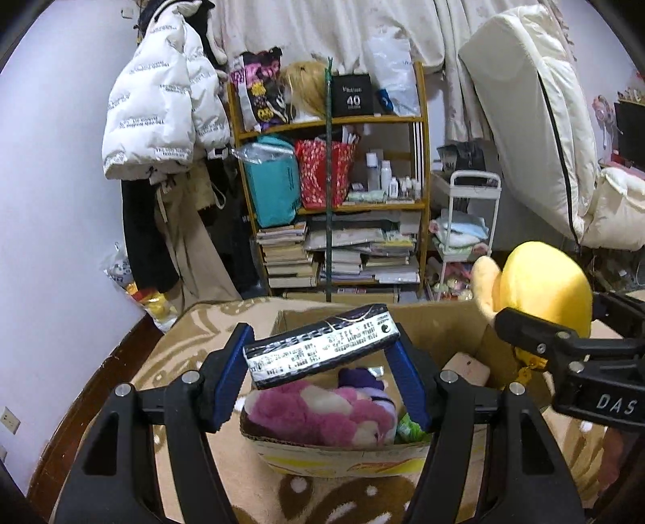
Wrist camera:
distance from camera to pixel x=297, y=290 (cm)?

about 110.0 cm

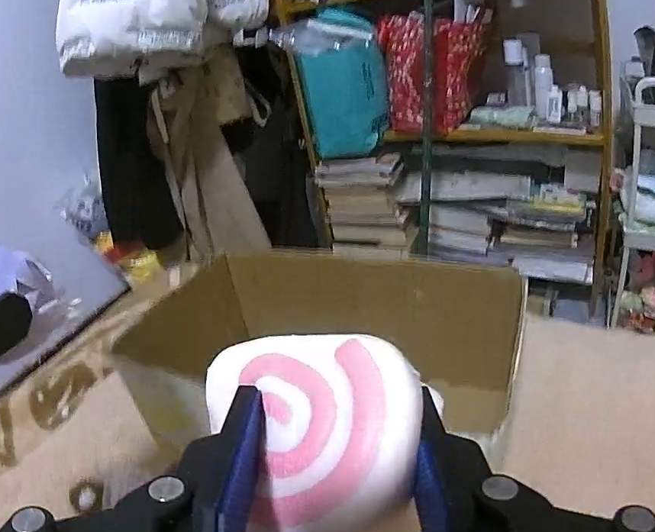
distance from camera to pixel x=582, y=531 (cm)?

about 6.1 cm

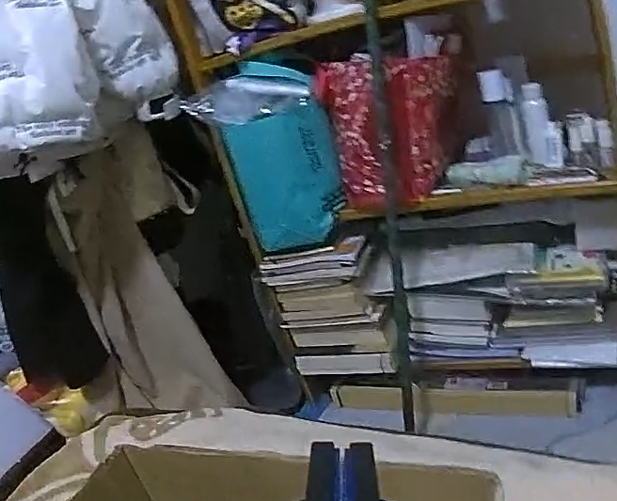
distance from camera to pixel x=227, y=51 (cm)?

about 97.4 cm

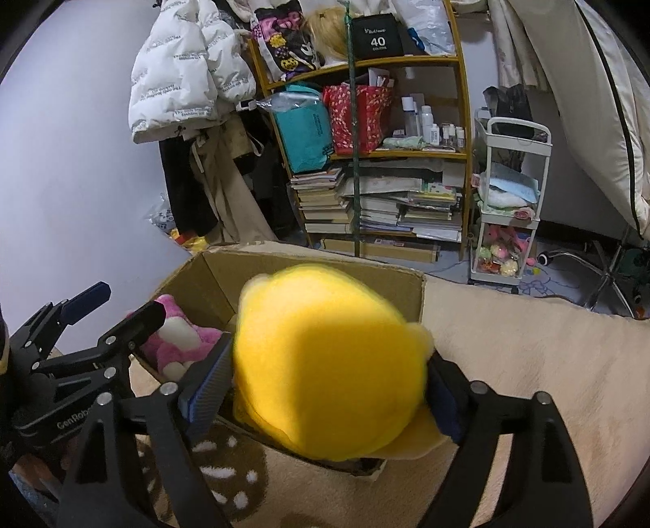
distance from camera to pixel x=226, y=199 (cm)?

about 99.9 cm

